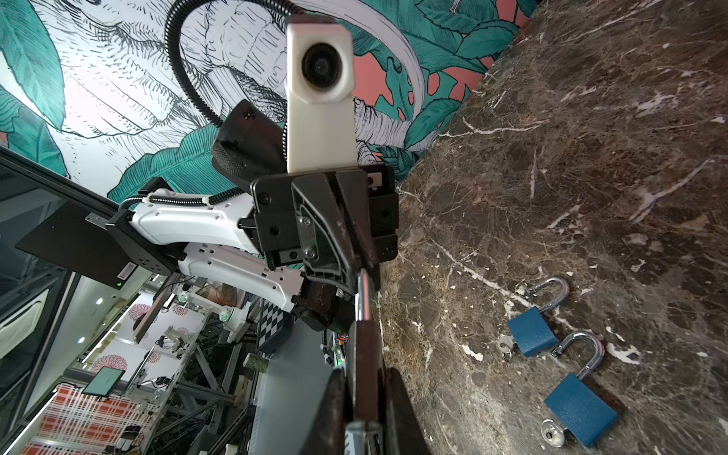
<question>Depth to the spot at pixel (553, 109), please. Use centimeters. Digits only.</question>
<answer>39.1</answer>
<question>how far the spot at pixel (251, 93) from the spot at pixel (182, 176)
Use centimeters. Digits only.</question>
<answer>26.9</answer>
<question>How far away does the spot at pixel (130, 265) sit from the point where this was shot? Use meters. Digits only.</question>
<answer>0.757</answer>
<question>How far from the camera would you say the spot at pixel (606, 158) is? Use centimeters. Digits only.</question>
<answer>29.4</answer>
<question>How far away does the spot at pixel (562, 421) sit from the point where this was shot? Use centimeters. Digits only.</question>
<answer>20.9</answer>
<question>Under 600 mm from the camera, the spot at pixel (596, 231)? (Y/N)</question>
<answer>Y.</answer>
